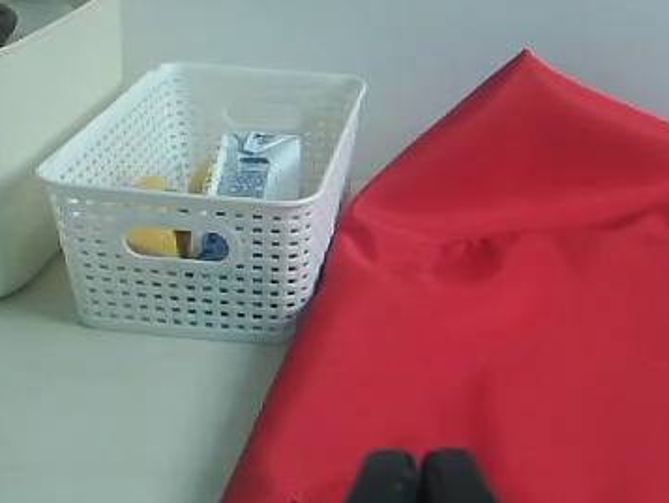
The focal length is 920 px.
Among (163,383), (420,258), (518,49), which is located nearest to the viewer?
(163,383)

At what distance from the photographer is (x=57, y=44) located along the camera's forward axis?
1.754 feet

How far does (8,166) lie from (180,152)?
0.571 ft

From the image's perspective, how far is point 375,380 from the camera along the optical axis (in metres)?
0.44

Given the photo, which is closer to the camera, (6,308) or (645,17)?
(6,308)

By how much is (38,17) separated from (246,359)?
33.3cm

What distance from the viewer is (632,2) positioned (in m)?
0.60

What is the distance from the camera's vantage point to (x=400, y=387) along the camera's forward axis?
1.451 feet

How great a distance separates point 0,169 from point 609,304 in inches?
13.32

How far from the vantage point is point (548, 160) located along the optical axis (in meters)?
0.59

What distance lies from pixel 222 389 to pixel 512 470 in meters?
0.15

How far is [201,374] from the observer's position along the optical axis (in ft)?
1.57

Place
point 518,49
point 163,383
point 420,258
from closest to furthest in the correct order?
point 163,383 → point 420,258 → point 518,49

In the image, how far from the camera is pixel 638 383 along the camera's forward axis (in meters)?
0.45

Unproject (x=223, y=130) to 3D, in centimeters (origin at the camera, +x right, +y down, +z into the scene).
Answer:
(-7.8, -8.6, 66.4)

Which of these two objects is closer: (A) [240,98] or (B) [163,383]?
(B) [163,383]

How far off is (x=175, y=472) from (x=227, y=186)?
168 mm

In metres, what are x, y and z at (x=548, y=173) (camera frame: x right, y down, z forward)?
(0.138, -0.050, 0.588)

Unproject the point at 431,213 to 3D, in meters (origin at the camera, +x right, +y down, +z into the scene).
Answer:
(0.061, -0.024, 0.574)

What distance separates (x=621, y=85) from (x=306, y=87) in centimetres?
22.0

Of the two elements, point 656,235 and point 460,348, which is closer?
point 460,348

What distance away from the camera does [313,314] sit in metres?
0.48

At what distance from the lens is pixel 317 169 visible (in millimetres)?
667
